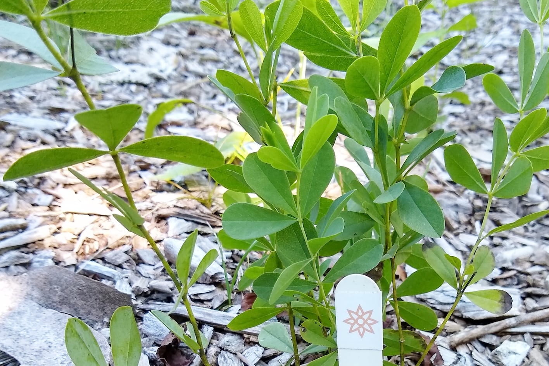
Measured from the camera, the green leaf near 114,10 is 303mm away.
